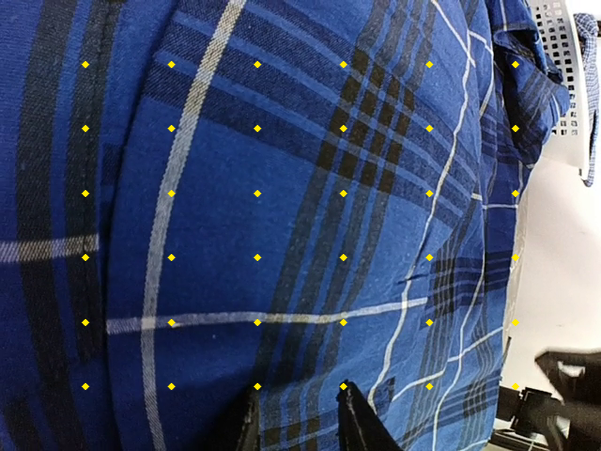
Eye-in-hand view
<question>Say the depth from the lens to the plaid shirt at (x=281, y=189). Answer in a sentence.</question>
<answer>From the lens, the plaid shirt at (x=281, y=189) is about 8.3cm away.</answer>
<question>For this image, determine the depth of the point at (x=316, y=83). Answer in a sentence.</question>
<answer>Measured from the camera, the point at (x=316, y=83) is 8.4cm away.</answer>
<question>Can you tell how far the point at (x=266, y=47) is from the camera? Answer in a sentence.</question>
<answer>The point at (x=266, y=47) is at a depth of 7.2cm.</answer>
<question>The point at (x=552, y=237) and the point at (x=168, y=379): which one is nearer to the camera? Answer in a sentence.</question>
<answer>Between the point at (x=168, y=379) and the point at (x=552, y=237), the nearer to the camera turns out to be the point at (x=168, y=379).</answer>
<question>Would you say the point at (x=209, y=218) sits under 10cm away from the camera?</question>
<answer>yes</answer>
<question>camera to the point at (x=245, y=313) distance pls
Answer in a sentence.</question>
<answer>Relative to the camera, the point at (x=245, y=313) sits at a depth of 8.2cm.</answer>
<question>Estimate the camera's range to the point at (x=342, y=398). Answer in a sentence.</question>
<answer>The point at (x=342, y=398) has a depth from the camera of 8.3cm.</answer>
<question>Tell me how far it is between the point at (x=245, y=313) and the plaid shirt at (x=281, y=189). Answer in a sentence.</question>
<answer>The point at (x=245, y=313) and the plaid shirt at (x=281, y=189) sit about 3.4cm from each other.</answer>
